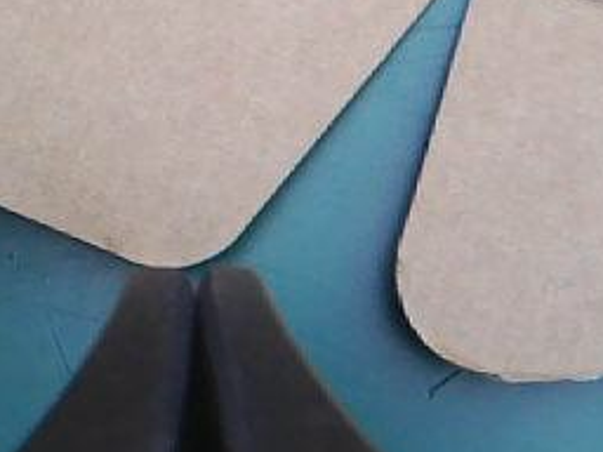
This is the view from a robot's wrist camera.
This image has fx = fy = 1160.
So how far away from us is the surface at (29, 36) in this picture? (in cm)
25.0 cm
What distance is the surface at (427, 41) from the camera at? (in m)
0.268 m
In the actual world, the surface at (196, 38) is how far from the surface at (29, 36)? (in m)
0.037 m
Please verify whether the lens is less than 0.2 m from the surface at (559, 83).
no
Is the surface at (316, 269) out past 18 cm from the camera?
yes
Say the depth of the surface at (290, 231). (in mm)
264 mm
